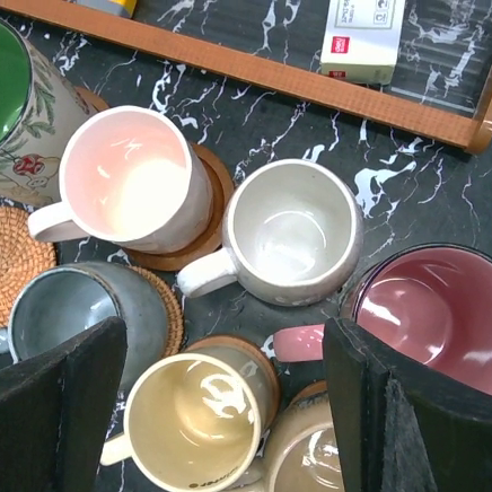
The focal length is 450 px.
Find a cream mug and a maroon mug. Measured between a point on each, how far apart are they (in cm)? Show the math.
Cream mug: at (135, 189), depth ≈ 33.8 cm
Maroon mug: at (444, 304), depth ≈ 31.9 cm
Difference in the image plane ≈ 24.3 cm
Depth difference = 33.8 − 31.9 = 1.9 cm
Total distance = √(difference in the image plane² + depth difference²) = √(24.3² + 1.9²) = 24.4 cm
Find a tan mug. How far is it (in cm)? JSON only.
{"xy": [200, 409], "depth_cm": 34.5}
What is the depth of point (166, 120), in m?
0.276
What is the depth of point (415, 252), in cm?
22.4
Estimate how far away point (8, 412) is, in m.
0.073
